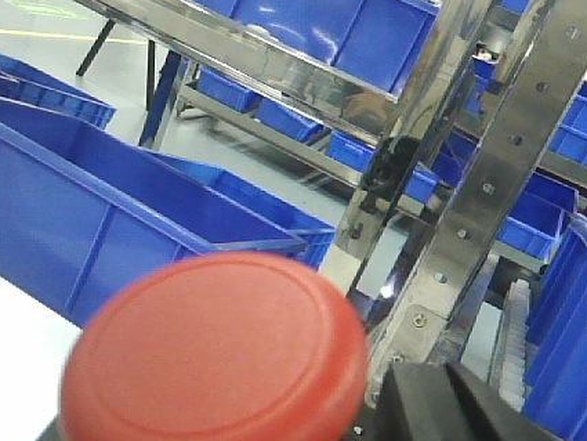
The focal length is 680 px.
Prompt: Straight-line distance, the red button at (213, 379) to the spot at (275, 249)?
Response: Approximately 82.8 centimetres.

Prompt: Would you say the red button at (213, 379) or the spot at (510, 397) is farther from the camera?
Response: The spot at (510, 397).

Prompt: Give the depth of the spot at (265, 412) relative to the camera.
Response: Approximately 7.2 centimetres.

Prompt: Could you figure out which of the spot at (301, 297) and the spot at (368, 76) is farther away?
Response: The spot at (368, 76).

